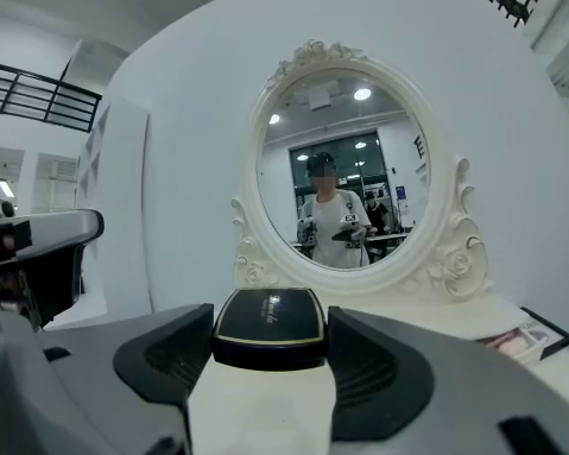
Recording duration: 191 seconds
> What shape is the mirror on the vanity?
The mirror is oval.
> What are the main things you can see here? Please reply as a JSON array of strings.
["mirror with ornate white frame", "white tabletop", "black case with gold trim", "gripper jaws", "person reflected in the mirror", "white wall", "black railing"]
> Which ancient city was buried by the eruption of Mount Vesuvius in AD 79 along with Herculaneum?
Pompeii was buried by the eruption along with Herculaneum.
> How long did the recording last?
The recording lasted 191 seconds.
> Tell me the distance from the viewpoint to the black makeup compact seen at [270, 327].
approx. 8.5 centimetres
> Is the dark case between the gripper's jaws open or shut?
The dark case is shut.
